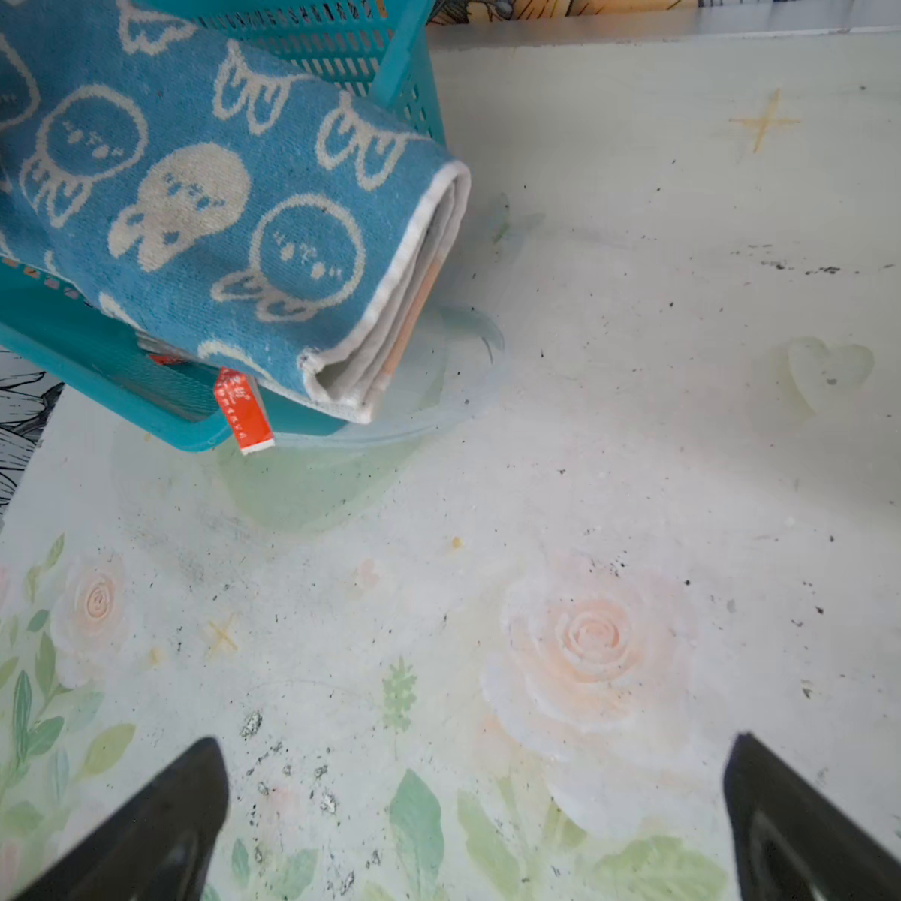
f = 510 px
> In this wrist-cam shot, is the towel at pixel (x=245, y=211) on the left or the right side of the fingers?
Left
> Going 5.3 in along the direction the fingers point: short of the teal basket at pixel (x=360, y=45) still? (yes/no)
Yes
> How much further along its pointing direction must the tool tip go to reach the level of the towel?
8.1 in
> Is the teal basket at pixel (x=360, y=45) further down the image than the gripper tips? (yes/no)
No
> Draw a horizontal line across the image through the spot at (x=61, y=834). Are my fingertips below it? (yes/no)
No
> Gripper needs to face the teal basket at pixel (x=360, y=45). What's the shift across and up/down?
2.6 in left, then 6.5 in up
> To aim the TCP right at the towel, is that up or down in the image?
Up
